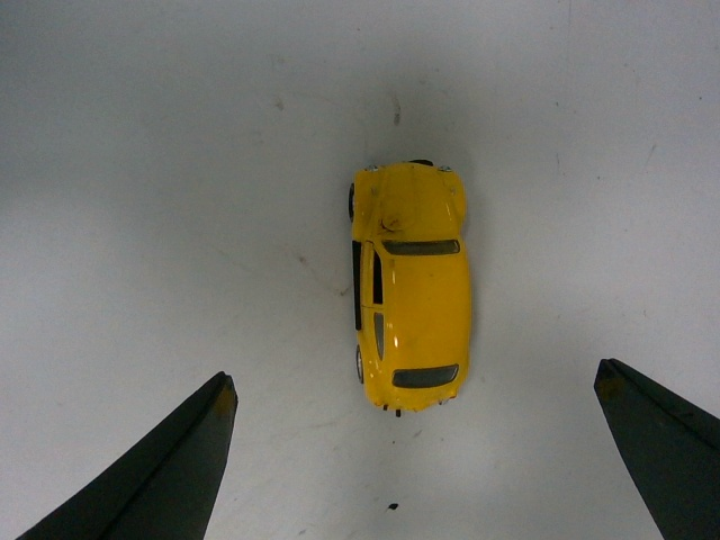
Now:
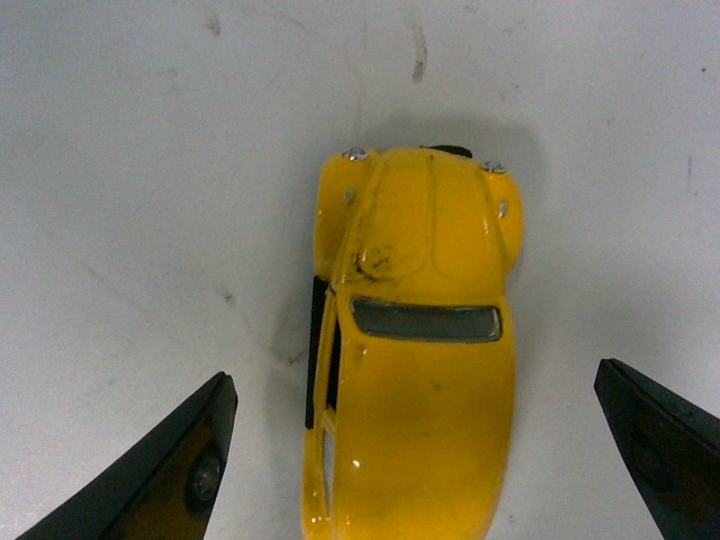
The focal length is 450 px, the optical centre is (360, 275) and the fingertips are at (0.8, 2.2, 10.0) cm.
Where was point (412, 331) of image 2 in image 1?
[416, 253]
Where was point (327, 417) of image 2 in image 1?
[376, 305]
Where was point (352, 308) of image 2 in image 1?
[383, 246]
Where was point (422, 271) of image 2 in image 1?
[416, 224]
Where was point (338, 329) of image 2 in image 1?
[376, 257]
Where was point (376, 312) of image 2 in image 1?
[395, 247]
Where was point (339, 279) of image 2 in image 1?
[372, 234]
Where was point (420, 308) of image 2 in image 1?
[417, 243]
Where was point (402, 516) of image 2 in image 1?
[423, 343]
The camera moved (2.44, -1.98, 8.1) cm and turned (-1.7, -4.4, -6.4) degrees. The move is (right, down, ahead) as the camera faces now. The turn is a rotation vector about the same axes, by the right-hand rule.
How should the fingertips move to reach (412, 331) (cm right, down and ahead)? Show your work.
Same point in image 1: (416, 253)
Lens distortion: small
Corrected for the turn = (416, 253) rotated by (1.7, 4.4, 6.4) degrees = (454, 248)
Disparity in y = 248 - 331 = -83 px
Pixels from centre = 248 - 275 = -27 px
Depth = (focal length * move down - pixels from centre * move ahead) / disparity = (450 * (-1.98) - (-27) * 8.1) / (-83) = (-891 - (-218.7)) / (-83) = -672.3 / (-83) = 8.1 cm
Right of the camera = (x - centre x) * depth / focal length = (412 - 360) * 8.1 / 450 = 0.9 cm
Down from the camera = (y - centre y) * depth / focal length = (331 - 275) * 8.1 / 450 = 1.0 cm
Offset = (right, down, depth) - fingertips = (0.9, 1.0, 8.1) - (0.8, 2.2, 10.0) = (0.1, -1.2, -1.9) cm
Would closing now pinch that exact spot? no
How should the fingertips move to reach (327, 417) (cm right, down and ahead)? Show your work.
Same point in image 1: (376, 305)
Lens distortion: small
Corrected for the turn = (376, 305) rotated by (1.7, 4.4, 6.4) degrees = (408, 295)
Disparity in y = 295 - 417 = -122 px
Pixels from centre = 295 - 275 = 20 px
Depth = (focal length * move down - pixels from centre * move ahead) / disparity = (450 * (-1.98) - 20 * 8.1) / (-122) = (-891 - 162) / (-122) = -1053 / (-122) = 8.6 cm
Right of the camera = (x - centre x) * depth / focal length = (327 - 360) * 8.6 / 450 = -0.6 cm
Down from the camera = (y - centre y) * depth / focal length = (417 - 275) * 8.6 / 450 = 2.7 cm
Offset = (right, down, depth) - fingertips = (-0.6, 2.7, 8.6) - (0.8, 2.2, 10.0) = (-1.4, 0.5, -1.4) cm
Would closing now pinch that exact spot? yes
